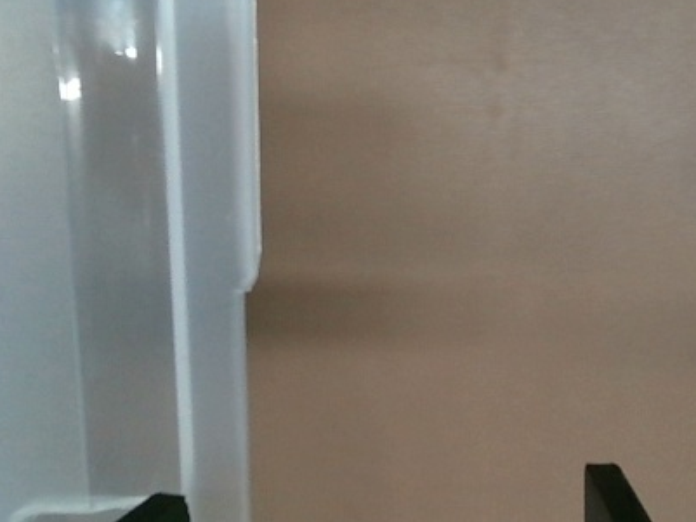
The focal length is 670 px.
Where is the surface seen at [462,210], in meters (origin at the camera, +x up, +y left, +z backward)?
(0.024, -0.054, -0.313)

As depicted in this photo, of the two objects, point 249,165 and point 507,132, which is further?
point 507,132

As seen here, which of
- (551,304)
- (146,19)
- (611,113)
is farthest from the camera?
(551,304)

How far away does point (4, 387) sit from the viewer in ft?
0.98

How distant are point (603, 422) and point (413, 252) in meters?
0.13

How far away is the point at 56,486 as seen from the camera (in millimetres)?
306

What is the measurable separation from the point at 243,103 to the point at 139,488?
0.678 feet

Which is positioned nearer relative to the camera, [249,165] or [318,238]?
[249,165]

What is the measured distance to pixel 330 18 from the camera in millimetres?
299

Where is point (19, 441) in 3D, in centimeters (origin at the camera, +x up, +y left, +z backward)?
(-7.6, 13.7, -30.3)

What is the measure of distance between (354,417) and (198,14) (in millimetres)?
229

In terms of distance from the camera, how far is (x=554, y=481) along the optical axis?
0.34 meters

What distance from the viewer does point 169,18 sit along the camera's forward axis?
15.9 centimetres

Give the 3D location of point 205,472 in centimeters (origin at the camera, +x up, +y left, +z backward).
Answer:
(-5.5, 3.6, -18.2)

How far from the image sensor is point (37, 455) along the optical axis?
30.4 cm

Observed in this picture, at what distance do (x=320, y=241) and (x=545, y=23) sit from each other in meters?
0.14

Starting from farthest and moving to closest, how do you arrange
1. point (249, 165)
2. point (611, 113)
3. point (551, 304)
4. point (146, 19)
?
point (551, 304)
point (611, 113)
point (146, 19)
point (249, 165)

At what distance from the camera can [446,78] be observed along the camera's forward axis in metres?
0.30

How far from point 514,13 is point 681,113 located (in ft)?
0.30

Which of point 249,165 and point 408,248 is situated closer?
point 249,165

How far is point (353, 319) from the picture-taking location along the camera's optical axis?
32.7cm

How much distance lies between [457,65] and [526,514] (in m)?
0.23

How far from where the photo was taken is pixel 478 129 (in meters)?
0.30
